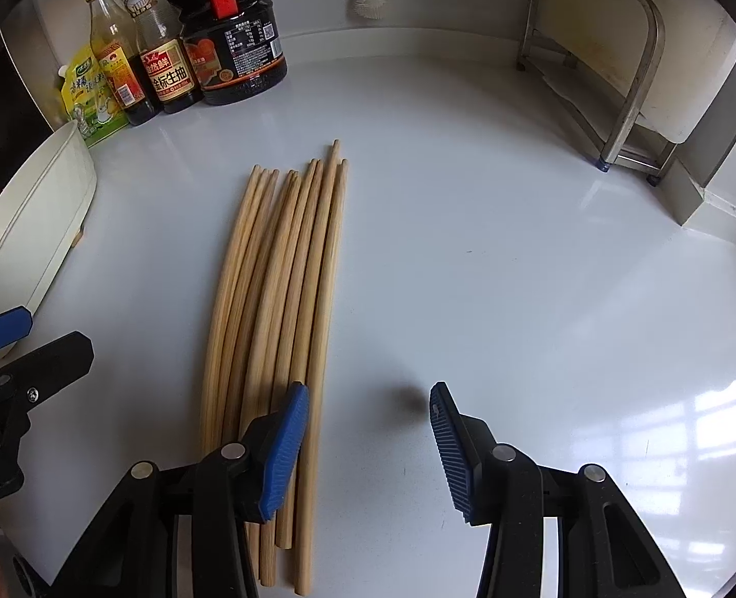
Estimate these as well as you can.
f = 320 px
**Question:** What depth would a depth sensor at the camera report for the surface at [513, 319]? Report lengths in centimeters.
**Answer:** 13.9 cm

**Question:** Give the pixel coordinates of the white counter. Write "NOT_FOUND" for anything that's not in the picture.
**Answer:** [521, 278]

